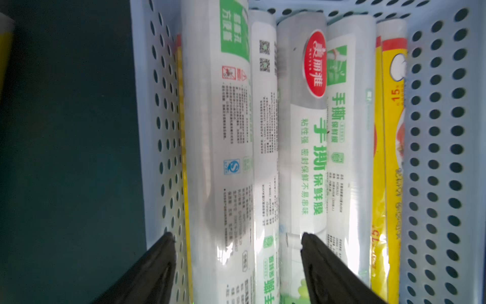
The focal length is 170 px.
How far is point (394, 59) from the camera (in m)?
0.162
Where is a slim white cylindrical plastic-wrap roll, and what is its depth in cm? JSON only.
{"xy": [215, 20], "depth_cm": 10.2}
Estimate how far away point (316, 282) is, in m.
0.084
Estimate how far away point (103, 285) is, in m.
0.186
